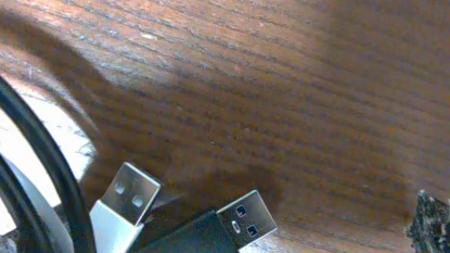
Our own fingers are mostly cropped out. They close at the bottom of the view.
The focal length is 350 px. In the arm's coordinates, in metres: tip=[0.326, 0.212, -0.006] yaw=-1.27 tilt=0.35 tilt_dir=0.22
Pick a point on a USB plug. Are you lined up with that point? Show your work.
USB plug: pixel (120, 209)
Going straight down, the gripper lands at: (238, 242)
Gap right in the image ≈ -0.032 m
Gap up in the image ≈ 0.010 m
Image right, in the arm's axes = (cos(yaw), sin(yaw)) = (cos(-1.27), sin(-1.27)) = (0.296, -0.955)
Image up, in the arm's axes = (-sin(yaw), cos(yaw)) = (0.955, 0.296)
Move = gap right × image right + gap up × image up = -0.032 × (0.296, -0.955) + 0.010 × (0.955, 0.296) = (0.000, 0.034) m
Target = tip + move = (0.326, 0.212) + (0.000, 0.034) = (0.326, 0.246) m
Length of the move = √(0.000² + 0.034²) = 0.034 m
Lined up (within 0.02 m)? 0.034 ≥ 0.02, so no
